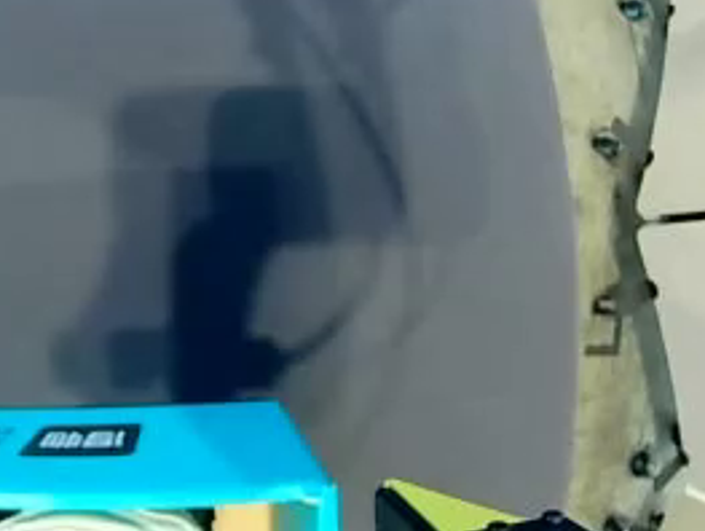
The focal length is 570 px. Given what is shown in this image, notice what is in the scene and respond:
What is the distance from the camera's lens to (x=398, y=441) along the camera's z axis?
36.8cm

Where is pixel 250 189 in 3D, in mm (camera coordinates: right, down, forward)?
(-62, -47, 343)

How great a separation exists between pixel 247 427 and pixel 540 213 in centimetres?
25.7

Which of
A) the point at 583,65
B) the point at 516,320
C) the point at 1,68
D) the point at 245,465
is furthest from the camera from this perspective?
the point at 583,65

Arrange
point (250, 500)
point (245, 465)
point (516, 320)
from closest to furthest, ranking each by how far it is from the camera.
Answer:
point (250, 500) → point (245, 465) → point (516, 320)

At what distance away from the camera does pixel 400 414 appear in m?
0.369

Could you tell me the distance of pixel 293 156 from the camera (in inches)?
13.80

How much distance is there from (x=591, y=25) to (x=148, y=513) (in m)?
1.526

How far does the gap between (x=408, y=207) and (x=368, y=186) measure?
0.031 metres

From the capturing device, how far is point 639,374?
4.400 feet

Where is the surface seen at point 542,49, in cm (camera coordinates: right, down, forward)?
(16.0, -16.4, 41.1)

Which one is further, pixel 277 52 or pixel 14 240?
pixel 277 52

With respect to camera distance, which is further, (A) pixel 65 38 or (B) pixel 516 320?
(B) pixel 516 320

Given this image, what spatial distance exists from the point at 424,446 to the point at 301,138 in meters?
0.219

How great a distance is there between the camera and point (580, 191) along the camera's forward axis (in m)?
1.283

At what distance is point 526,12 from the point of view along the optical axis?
16.08 inches

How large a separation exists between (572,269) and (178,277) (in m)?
0.287

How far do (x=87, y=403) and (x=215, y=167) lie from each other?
0.549 feet

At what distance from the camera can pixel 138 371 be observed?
0.321 metres

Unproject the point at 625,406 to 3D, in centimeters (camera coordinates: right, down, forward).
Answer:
(73.6, 34.3, 132.8)

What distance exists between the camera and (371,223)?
0.364 metres

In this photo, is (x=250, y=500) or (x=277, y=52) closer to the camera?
(x=250, y=500)

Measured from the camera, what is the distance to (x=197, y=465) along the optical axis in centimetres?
22.4
